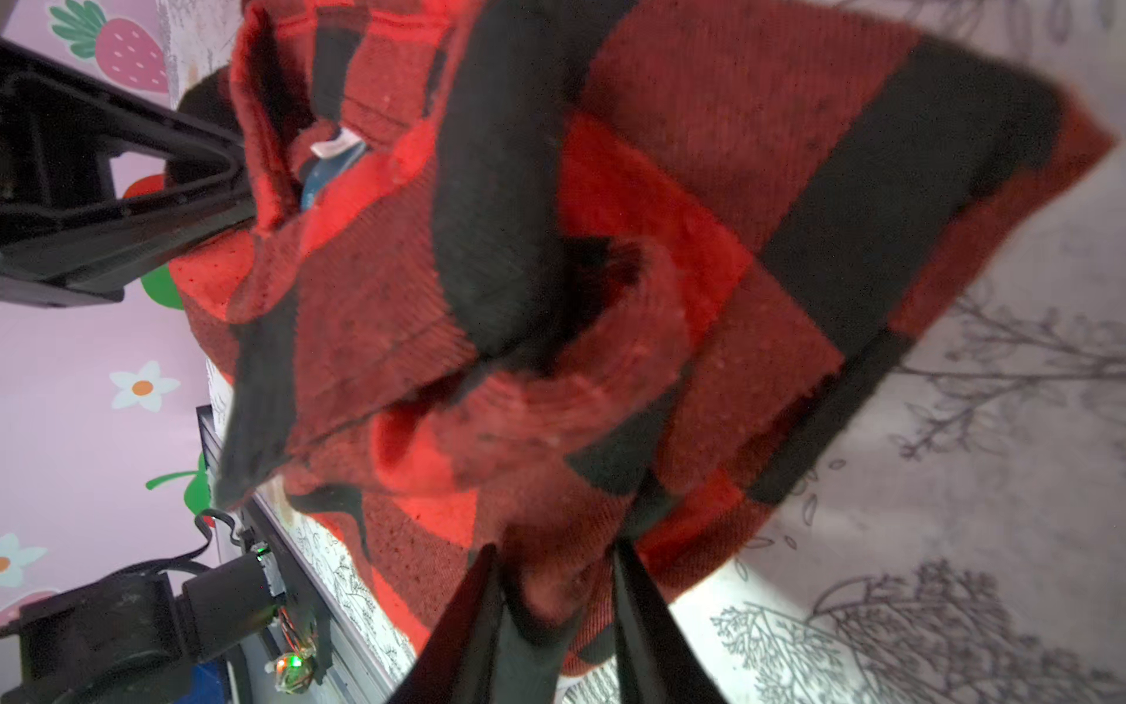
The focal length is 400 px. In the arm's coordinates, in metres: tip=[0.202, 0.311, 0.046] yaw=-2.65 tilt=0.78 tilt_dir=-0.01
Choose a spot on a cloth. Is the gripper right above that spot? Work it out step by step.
Cloth: pixel (689, 189)
Going straight down, the gripper lands at: (551, 569)
Offset right in the picture ≈ 0.028 m
Offset up in the picture ≈ 0.078 m
Picture right, in the arm's axes = (cos(yaw), sin(yaw)) = (cos(-2.65), sin(-2.65)) = (-0.882, -0.472)
Picture up, in the arm's axes = (-sin(yaw), cos(yaw)) = (0.472, -0.882)
Move = offset right × picture right + offset up × picture up = 0.028 × (-0.882, -0.472) + 0.078 × (0.472, -0.882) = (0.012, -0.082) m
Goal = tip + move = (0.202, 0.311) + (0.012, -0.082) = (0.214, 0.229) m
Distance to move = √(0.012² + (-0.082)²) = 0.083 m
Lined up (within 0.02 m)? 0.083 ≥ 0.02, so no
